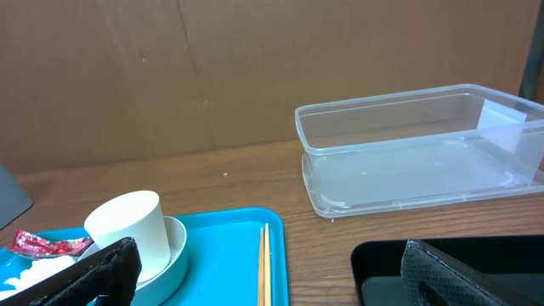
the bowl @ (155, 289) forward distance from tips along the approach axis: 11.6 centimeters
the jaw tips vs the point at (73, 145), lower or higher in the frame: lower
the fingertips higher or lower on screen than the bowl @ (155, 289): higher
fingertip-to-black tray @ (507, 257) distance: 28.1 centimeters
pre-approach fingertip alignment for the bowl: left 11.3 centimeters / down 16.4 centimeters
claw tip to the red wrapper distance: 43.3 centimeters
